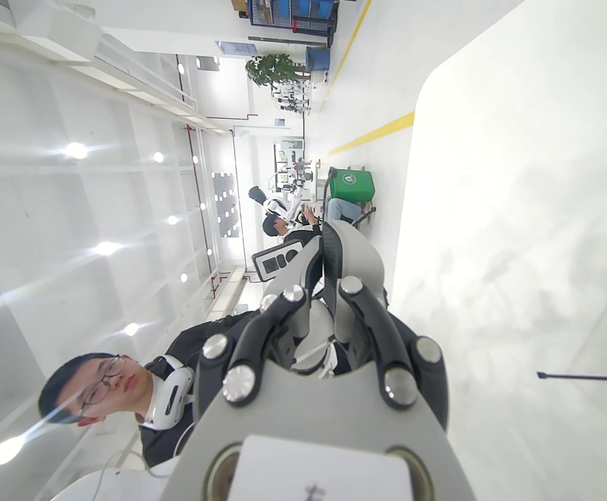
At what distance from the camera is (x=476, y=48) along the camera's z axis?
0.900 feet

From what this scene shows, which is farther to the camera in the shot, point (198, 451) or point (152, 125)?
point (152, 125)

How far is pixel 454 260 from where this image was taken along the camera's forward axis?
30.8 centimetres

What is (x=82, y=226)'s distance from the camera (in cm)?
358.4

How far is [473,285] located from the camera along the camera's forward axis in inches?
10.75

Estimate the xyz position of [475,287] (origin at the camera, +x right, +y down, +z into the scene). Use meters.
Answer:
(0.197, 0.069, 0.270)

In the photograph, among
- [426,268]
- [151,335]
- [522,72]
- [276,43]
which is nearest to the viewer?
[522,72]

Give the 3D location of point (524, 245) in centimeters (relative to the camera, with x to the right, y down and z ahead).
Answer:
(20.5, 1.1, 21.3)

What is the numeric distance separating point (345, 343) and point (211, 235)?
812.6 centimetres

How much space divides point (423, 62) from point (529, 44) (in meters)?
1.71

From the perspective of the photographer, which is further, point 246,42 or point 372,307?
point 246,42

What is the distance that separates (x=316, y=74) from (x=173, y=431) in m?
5.98

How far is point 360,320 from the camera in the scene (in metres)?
0.08

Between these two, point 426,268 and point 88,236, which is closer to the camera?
point 426,268

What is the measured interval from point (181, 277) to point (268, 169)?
441.3 centimetres

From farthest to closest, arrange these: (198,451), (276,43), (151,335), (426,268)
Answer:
(151,335) → (276,43) → (426,268) → (198,451)

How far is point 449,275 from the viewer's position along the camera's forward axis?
0.32 m

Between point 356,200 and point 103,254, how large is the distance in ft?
15.49

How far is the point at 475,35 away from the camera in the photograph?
1064 mm

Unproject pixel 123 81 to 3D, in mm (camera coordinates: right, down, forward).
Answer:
(-3756, -2887, 3983)

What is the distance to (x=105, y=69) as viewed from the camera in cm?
368.1

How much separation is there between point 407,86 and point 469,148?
1.82m

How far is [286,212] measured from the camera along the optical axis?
2744 mm
